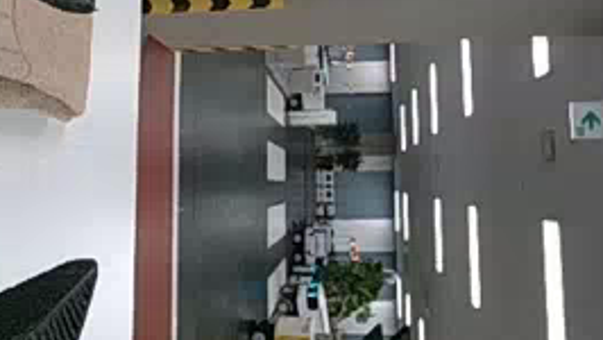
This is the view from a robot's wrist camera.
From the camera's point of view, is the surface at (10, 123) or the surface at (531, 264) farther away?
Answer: the surface at (531, 264)
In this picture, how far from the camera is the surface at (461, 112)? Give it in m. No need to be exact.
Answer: about 6.9 metres
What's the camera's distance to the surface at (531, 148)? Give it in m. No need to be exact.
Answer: about 4.3 metres
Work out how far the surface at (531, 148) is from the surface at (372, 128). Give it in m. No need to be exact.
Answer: about 6.0 metres
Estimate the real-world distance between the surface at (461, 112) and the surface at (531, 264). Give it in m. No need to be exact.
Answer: about 3.0 metres
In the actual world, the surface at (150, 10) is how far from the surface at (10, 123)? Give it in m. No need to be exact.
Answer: about 2.1 metres
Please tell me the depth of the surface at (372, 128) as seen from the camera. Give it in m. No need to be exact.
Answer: about 10.2 metres
